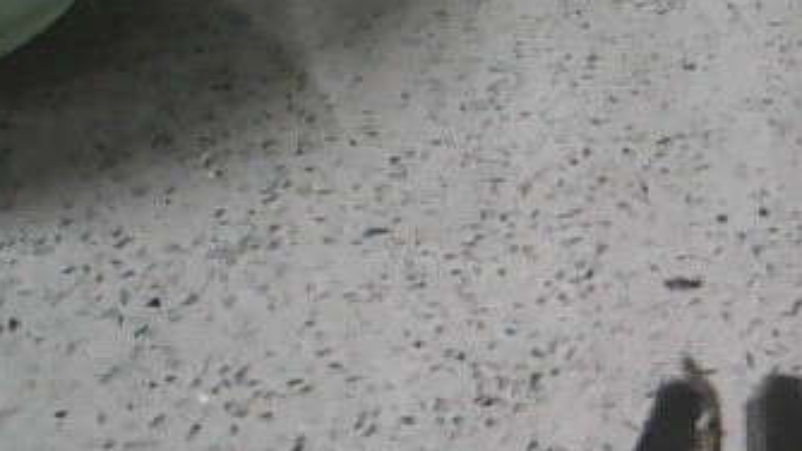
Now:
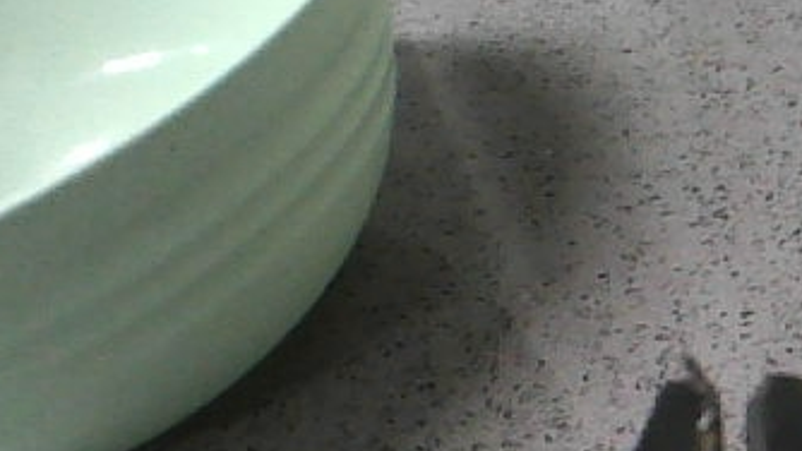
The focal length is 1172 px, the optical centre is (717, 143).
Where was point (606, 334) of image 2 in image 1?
[435, 63]
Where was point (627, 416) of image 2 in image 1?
[447, 131]
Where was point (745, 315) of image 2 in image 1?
[591, 60]
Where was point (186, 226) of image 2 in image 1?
out of view
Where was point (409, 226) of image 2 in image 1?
out of view
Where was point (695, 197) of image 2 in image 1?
out of view
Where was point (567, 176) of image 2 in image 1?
out of view
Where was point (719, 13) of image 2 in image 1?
out of view
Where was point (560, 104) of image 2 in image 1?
out of view
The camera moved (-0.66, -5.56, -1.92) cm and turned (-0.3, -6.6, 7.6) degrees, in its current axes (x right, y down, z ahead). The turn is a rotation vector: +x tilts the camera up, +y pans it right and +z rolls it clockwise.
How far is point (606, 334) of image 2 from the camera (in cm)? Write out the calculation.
In image 1: (435, 63)
Lens distortion: small
Corrected for the turn = (435, 63) rotated by (0.3, 6.6, -7.6) degrees = (566, 87)
Shift in y = 87 - 334 = -247 px
Pixels from centre = 87 - 143 = -56 px
Depth = (focal length * move down - pixels from centre * move ahead) / shift = (1172 * (-5.56) - (-56) * (-1.92)) / (-247) = (-6516.32 - 107.52) / (-247) = -6623.84 / (-247) = 26.8 cm
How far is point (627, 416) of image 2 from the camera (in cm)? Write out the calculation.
In image 1: (447, 131)
Lens distortion: small
Corrected for the turn = (447, 131) rotated by (0.3, 6.6, -7.6) degrees = (586, 151)
Shift in y = 151 - 416 = -265 px
Pixels from centre = 151 - 143 = 8 px
Depth = (focal length * move down - pixels from centre * move ahead) / shift = (1172 * (-5.56) - 8 * (-1.92)) / (-265) = (-6516.32 - (-15.36)) / (-265) = -6500.96 / (-265) = 24.5 cm
